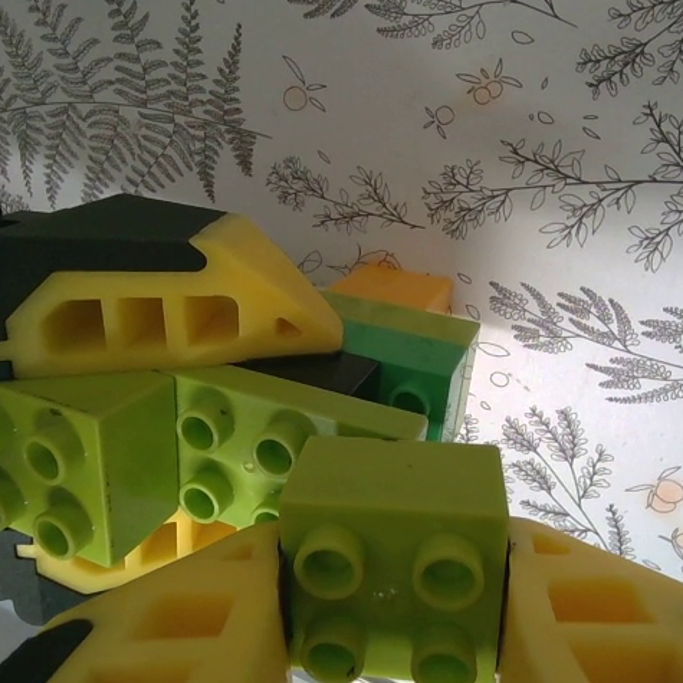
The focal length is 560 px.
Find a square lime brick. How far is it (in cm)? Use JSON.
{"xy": [74, 453], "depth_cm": 9.2}
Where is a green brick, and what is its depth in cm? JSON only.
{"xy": [394, 525], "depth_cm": 7.6}
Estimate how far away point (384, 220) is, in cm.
19.4
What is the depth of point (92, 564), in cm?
11.6
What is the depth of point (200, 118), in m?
0.203
